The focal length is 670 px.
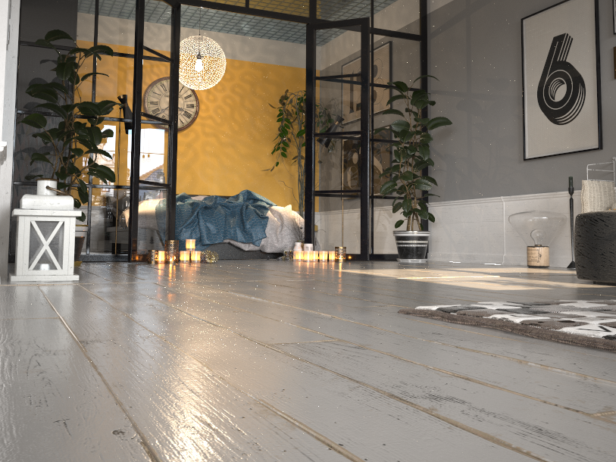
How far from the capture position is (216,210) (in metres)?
6.62

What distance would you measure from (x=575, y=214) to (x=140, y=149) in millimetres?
3475

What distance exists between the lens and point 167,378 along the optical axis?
0.95 metres

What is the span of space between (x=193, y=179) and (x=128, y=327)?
7339mm

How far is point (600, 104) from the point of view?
194 inches

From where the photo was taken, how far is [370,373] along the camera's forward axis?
1.00 meters

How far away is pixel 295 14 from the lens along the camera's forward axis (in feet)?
21.0

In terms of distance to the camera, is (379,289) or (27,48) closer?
(379,289)

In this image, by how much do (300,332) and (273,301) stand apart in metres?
0.67

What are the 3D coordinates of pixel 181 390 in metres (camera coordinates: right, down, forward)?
(-0.16, 0.20, 0.88)

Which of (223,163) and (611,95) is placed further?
(223,163)

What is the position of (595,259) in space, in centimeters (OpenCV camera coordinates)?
(132, 13, 308)

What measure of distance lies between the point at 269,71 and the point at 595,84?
5.09 metres

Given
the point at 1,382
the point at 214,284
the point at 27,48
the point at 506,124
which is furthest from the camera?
the point at 506,124

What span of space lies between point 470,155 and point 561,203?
4.13 feet

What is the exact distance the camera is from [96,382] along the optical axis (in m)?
0.92

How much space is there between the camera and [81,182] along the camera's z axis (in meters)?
4.90

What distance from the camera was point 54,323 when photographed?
1.56 metres

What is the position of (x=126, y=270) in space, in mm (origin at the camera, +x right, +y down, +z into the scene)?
(-1135, 241, 4226)

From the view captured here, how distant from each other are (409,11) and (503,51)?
1421mm

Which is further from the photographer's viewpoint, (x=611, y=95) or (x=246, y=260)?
(x=246, y=260)

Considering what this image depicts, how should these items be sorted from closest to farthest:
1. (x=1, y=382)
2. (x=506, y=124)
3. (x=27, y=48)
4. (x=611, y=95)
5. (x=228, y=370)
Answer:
(x=1, y=382)
(x=228, y=370)
(x=611, y=95)
(x=27, y=48)
(x=506, y=124)

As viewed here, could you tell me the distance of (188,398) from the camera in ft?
2.74
